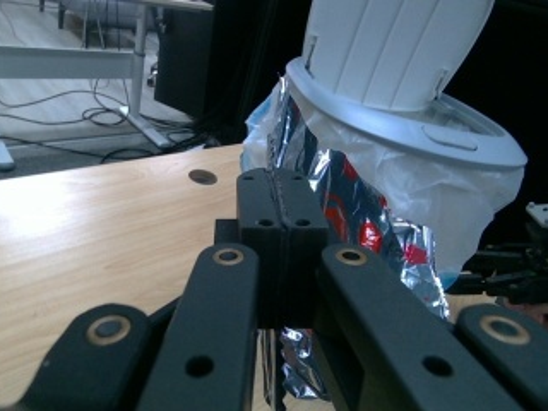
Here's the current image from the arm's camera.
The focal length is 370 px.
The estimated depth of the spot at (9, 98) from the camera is 198.3 cm.
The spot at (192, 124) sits 225.3 cm from the camera.
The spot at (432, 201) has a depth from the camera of 26.8 cm.
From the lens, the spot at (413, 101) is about 40.5 cm away.
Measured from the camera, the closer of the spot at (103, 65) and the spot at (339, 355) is the spot at (339, 355).
